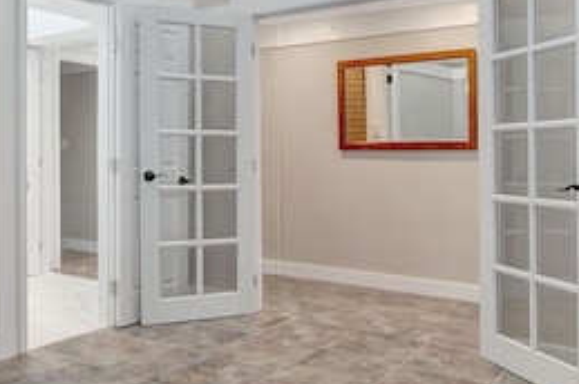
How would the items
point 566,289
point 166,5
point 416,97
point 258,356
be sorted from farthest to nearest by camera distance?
point 416,97 → point 166,5 → point 258,356 → point 566,289

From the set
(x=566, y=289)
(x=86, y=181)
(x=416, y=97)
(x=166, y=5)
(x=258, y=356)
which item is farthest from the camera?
(x=86, y=181)

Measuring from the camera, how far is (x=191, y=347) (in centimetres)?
336

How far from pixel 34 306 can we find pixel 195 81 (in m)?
2.00

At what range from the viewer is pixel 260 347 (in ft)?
11.2

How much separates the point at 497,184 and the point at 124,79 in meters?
2.25

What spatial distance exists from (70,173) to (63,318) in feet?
12.2

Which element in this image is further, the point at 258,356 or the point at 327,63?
the point at 327,63

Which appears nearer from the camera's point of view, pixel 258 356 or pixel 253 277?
pixel 258 356

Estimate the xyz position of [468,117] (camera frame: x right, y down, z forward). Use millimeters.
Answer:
(1318, -566, 4684)

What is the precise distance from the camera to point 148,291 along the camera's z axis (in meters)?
3.78

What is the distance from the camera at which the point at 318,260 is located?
17.6ft

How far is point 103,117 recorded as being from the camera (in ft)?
12.4

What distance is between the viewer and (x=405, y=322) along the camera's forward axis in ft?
13.1

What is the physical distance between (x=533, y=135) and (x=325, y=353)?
1.53 m

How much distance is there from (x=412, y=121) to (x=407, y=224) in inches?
32.1

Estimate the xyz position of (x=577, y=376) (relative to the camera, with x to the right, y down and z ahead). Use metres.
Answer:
(1.19, 0.77, 2.66)

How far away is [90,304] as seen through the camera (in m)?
4.36

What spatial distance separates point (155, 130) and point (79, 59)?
262 cm

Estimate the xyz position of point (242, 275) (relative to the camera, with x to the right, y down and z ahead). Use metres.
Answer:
(-0.33, 0.56, 4.08)

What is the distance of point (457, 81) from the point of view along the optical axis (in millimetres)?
4735

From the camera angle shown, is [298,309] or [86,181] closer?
[298,309]

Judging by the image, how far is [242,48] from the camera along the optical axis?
404 cm
